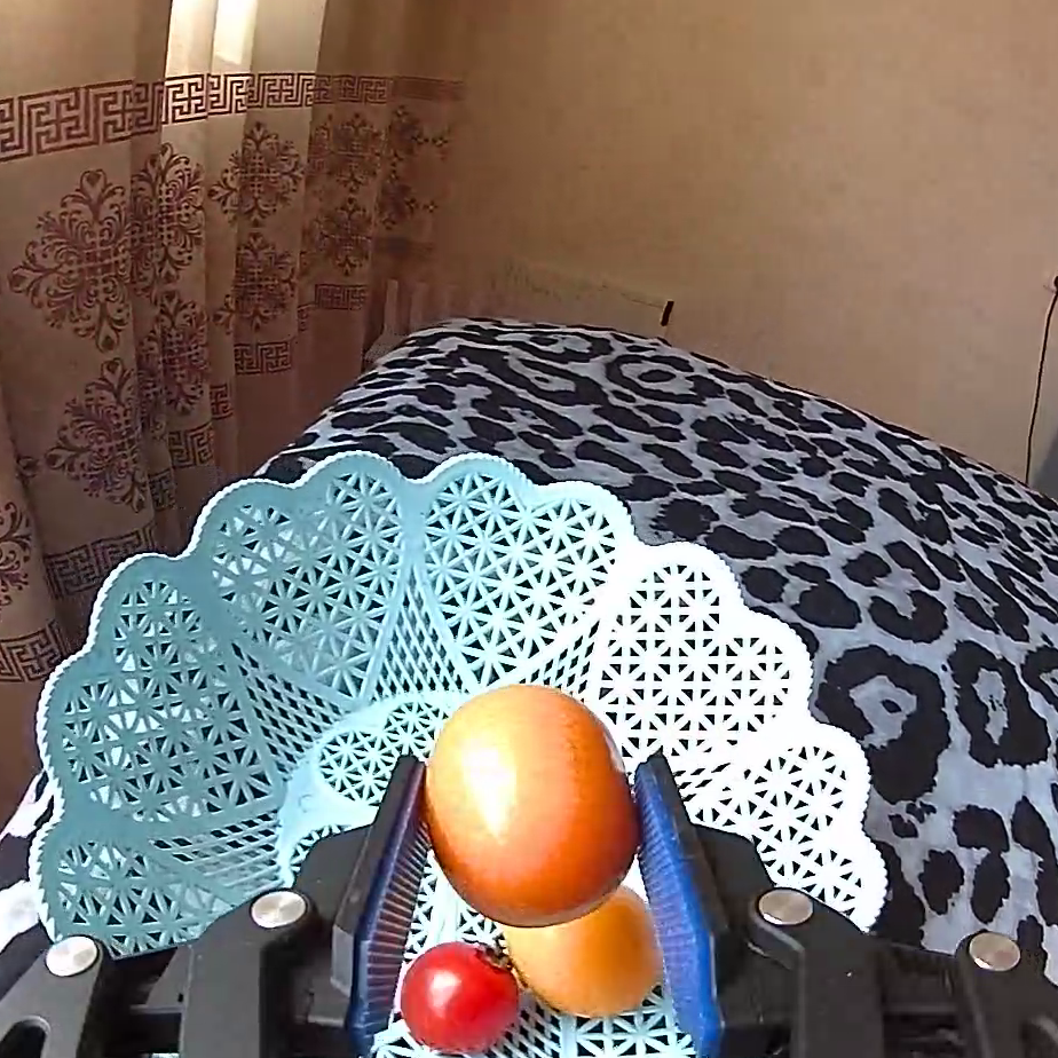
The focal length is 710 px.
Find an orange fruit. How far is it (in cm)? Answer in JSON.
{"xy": [531, 813], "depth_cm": 10.1}
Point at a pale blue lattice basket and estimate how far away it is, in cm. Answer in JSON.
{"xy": [238, 705], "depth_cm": 19.4}
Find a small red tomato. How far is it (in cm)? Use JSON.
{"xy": [462, 994], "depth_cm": 14.8}
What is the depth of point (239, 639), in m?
0.198
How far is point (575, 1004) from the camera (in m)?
0.153
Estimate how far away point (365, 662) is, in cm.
22.5
